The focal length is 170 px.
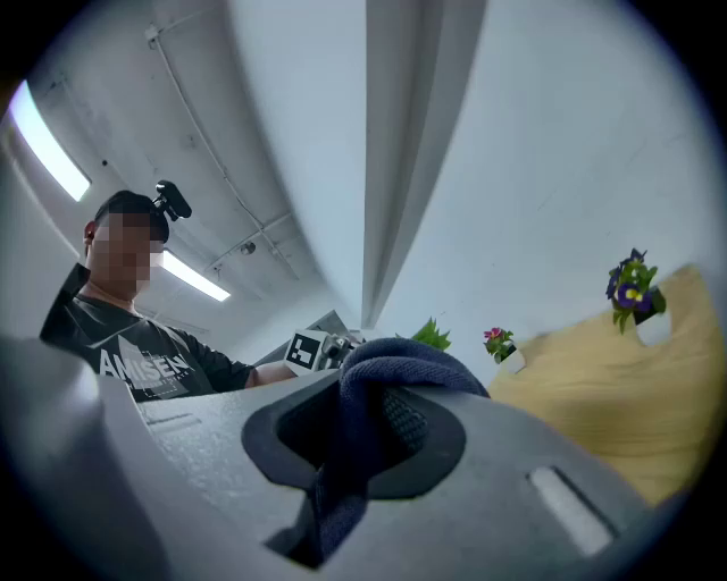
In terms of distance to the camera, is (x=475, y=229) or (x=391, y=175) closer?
(x=475, y=229)

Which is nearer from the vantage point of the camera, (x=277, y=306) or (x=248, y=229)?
(x=248, y=229)

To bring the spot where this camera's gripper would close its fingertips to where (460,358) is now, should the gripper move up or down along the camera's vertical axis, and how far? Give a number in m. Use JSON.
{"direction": "down", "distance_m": 0.393}

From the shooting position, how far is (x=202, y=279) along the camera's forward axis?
5.440 feet

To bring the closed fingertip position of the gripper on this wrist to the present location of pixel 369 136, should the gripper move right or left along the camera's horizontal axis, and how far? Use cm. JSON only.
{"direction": "right", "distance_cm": 3.0}

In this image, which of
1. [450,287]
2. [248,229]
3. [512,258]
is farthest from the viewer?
[248,229]

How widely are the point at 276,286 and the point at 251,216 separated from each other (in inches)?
73.10

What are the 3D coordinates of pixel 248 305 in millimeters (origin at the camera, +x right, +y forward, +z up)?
(-2344, 3187, -402)

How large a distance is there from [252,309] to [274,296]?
52.9cm

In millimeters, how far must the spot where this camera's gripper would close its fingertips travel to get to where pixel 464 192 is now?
534

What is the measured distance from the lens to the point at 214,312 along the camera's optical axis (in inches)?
107.94

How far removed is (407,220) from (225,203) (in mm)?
2176

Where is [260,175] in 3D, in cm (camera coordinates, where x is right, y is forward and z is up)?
(-110.7, 154.1, 123.0)

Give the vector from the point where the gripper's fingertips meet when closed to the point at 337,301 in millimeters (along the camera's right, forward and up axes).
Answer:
(-430, 3107, -226)

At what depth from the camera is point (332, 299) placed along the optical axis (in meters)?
3.24

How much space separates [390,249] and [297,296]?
9.056ft

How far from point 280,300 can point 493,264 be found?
3.48 m

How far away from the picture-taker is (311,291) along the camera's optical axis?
3.32 meters

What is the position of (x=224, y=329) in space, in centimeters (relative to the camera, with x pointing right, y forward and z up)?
(-284.3, 296.6, -89.9)

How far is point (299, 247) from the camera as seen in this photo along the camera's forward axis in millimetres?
2762

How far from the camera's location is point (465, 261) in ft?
1.82

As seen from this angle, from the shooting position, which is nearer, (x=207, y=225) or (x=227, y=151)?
(x=227, y=151)

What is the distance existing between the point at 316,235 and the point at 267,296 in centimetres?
232.9

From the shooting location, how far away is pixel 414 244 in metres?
0.75

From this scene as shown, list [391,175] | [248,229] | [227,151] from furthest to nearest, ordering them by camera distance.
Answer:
[248,229] → [227,151] → [391,175]

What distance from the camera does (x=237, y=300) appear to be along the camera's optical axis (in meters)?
2.86

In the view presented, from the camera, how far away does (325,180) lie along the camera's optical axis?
28.59 inches
